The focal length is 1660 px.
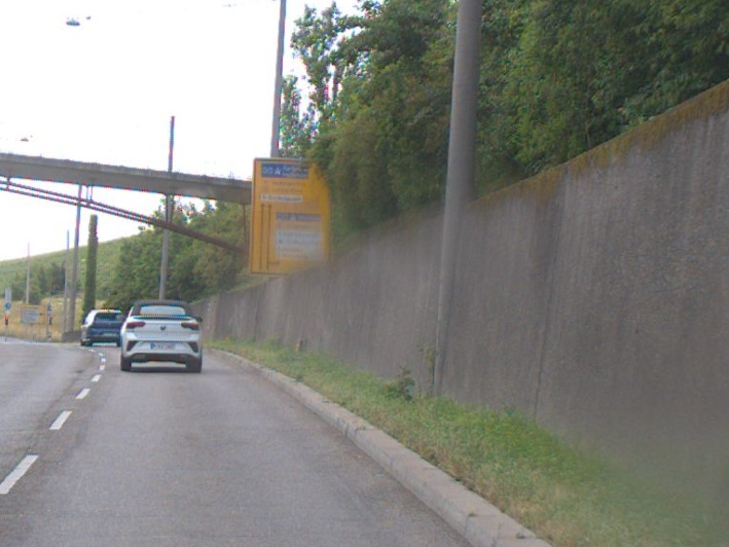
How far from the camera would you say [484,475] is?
40.3 feet

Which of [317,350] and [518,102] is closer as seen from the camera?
[518,102]

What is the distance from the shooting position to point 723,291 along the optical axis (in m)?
11.2

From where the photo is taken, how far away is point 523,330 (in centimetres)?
1723

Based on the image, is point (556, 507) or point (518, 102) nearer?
point (556, 507)

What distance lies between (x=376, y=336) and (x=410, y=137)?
6.02m

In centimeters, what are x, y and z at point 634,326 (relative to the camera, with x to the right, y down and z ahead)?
(209, 40, 1310)

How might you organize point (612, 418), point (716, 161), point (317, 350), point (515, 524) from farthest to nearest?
point (317, 350) > point (612, 418) > point (716, 161) > point (515, 524)

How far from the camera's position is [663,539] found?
9.41 metres

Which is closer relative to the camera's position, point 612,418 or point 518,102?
point 612,418

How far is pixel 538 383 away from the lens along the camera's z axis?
1639 cm

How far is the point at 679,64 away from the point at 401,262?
1022 cm

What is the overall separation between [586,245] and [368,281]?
16.3m

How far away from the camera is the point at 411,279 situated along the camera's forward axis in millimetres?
25914

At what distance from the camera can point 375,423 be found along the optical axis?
1847cm

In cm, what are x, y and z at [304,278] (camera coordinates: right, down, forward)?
(-161, 12, 4432)

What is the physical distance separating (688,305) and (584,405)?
268 centimetres

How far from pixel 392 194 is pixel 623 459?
2417cm

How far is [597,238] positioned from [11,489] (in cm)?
548

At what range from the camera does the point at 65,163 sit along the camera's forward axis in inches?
2674

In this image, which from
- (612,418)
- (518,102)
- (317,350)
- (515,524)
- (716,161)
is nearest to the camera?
(515,524)

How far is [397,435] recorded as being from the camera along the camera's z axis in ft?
55.6

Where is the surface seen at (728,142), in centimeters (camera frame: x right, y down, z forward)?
(247, -85, 1148)
